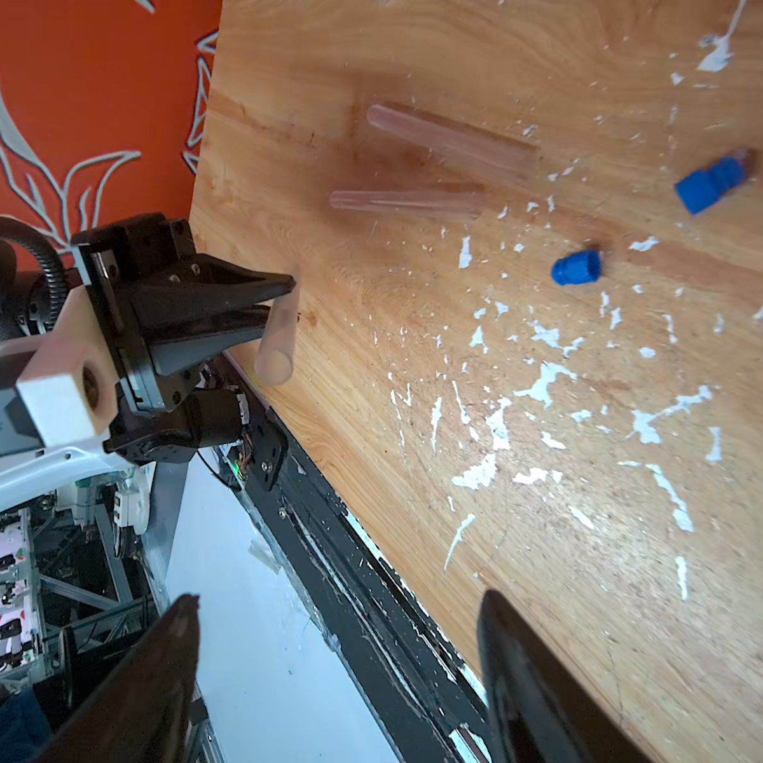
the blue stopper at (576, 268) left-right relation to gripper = Right
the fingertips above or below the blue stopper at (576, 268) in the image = Below
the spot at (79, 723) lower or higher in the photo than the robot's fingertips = Lower
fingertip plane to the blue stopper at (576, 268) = 16.1 cm
